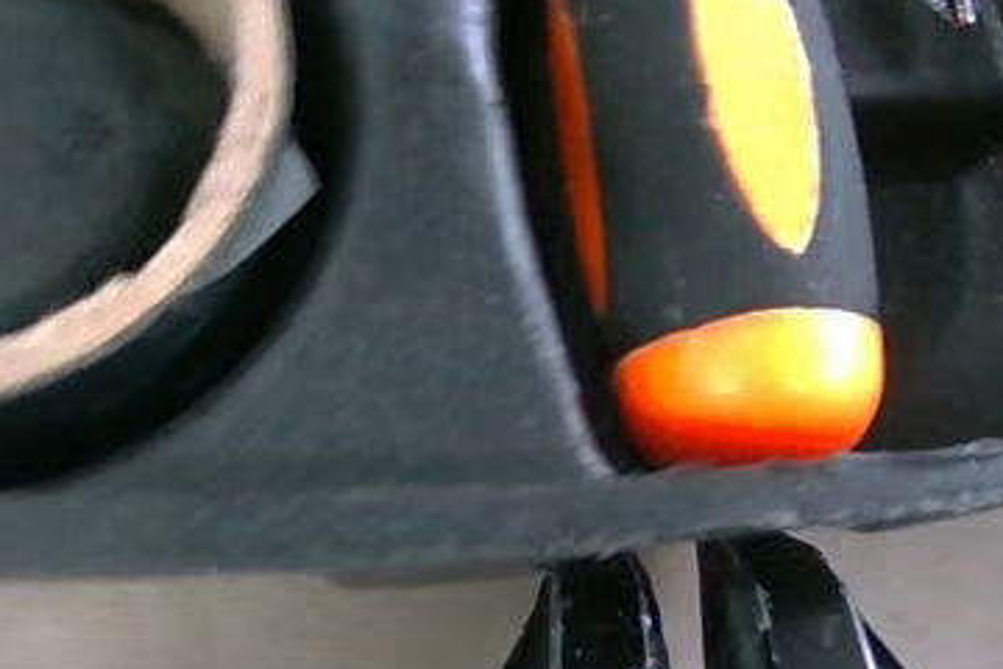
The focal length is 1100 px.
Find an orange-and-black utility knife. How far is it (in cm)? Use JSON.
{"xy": [714, 174], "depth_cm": 8.9}
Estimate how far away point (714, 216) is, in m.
0.089
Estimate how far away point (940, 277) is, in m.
0.122
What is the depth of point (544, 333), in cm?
9.0
